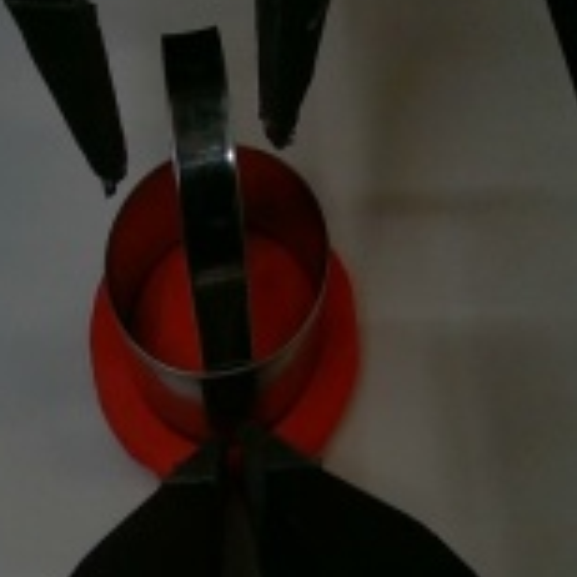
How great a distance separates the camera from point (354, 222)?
0.183 meters

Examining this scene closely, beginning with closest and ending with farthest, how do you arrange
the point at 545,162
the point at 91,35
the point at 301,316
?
the point at 91,35, the point at 301,316, the point at 545,162

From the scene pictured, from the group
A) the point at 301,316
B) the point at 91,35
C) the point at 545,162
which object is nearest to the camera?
the point at 91,35

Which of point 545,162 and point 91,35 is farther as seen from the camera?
point 545,162

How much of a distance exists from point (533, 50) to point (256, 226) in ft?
0.395

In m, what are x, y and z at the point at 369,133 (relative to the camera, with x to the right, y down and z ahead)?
(0.026, -0.038, 0.201)

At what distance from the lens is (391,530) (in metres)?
0.090

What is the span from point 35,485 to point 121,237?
0.176 feet

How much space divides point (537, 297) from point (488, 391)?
0.028 m

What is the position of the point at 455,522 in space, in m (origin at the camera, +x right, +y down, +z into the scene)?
(0.039, 0.042, 0.140)

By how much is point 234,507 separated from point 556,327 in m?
0.094

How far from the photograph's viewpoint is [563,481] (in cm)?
14.5

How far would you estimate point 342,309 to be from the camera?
0.153m

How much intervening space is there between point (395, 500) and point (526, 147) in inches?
4.00

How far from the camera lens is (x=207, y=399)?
0.126 metres

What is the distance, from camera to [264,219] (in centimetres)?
15.7

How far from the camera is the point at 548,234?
180 mm

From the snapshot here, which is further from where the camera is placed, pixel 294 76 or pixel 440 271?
pixel 440 271

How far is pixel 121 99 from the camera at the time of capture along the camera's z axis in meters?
0.211

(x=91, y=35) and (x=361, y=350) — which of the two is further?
(x=361, y=350)

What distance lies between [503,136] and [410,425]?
86 millimetres

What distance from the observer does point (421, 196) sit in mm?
188

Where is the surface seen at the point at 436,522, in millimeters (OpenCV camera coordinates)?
(35, 42, 140)
